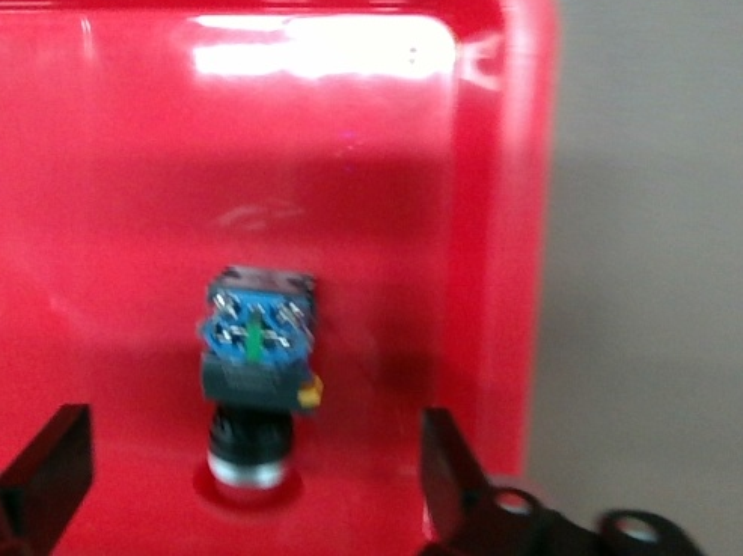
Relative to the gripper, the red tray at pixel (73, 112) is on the left.
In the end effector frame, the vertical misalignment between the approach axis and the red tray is 9.0 cm up.
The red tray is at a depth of 20.8 cm.
